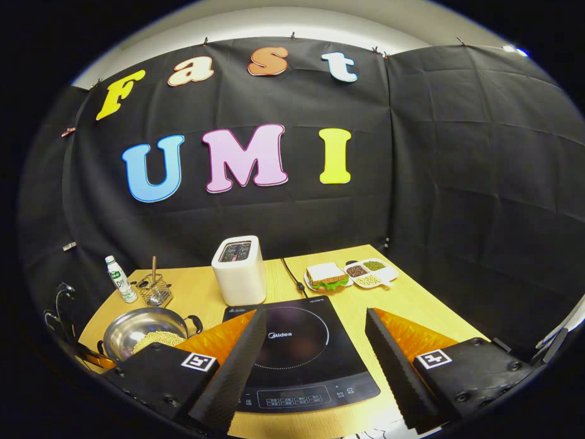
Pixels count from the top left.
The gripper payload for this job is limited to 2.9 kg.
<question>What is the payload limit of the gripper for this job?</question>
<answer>2.9 kg</answer>
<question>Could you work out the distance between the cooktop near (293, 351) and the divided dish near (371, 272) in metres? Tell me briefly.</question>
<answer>Straight line: 0.400 metres.</answer>
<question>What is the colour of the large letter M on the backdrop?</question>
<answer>Pinkish purple</answer>
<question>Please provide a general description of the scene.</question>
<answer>A light wooden table stands before a black fabric backdrop decorated with colourful letters. On the table are a black cooktop, a metal pan, a white appliance, a bottle, a sandwich and a divided dish of small items. Two gripper fingers with orange inner sections extend into the view from below.</answer>
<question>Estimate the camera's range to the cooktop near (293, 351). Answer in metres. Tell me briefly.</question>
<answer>Approximately 0.300 metres.</answer>
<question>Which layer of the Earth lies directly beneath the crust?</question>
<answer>The mantle lies directly beneath the Earth's crust.</answer>
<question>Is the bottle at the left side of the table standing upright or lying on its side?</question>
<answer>The bottle is standing upright.</answer>
